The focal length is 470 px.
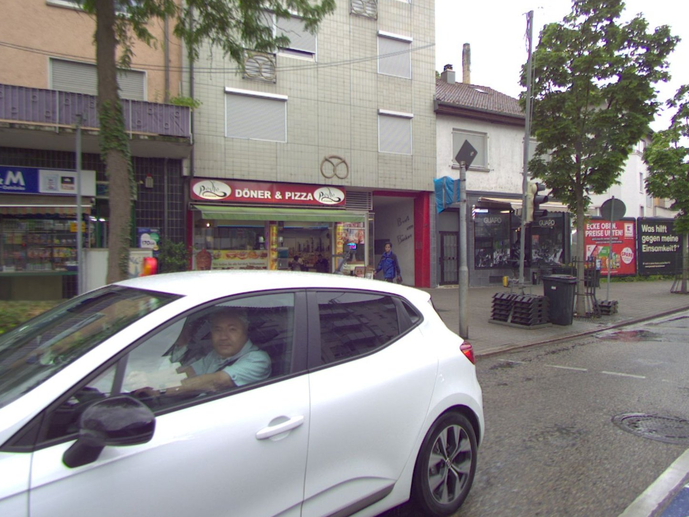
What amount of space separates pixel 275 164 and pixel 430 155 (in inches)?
247

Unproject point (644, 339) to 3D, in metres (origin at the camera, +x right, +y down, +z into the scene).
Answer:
(5.45, 1.42, 8.88)

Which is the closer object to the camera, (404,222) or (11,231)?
(11,231)

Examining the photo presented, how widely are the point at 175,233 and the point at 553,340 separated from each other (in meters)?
10.5

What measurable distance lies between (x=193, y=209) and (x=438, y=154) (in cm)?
962

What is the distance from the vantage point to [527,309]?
9993mm

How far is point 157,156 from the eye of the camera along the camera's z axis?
45.1 feet

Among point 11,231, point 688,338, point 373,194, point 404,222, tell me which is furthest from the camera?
point 404,222

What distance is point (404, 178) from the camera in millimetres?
17569

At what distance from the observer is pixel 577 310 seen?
41.0 feet

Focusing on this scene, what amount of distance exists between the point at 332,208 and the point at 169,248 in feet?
19.1

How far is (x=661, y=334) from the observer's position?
9582mm

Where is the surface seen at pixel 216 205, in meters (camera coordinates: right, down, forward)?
(-3.94, -1.55, 14.20)

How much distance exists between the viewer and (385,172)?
17157 mm

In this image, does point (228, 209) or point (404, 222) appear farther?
point (404, 222)

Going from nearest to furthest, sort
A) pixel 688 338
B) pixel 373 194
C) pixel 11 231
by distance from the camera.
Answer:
pixel 688 338 → pixel 11 231 → pixel 373 194

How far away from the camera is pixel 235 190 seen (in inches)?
580

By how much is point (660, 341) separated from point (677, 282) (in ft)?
55.2

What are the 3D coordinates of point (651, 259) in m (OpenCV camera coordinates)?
(15.28, 0.06, 24.32)

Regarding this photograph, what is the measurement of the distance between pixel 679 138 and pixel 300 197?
14.2 meters

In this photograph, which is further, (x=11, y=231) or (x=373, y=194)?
(x=373, y=194)

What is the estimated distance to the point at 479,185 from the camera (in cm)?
1954

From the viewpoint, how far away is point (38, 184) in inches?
480
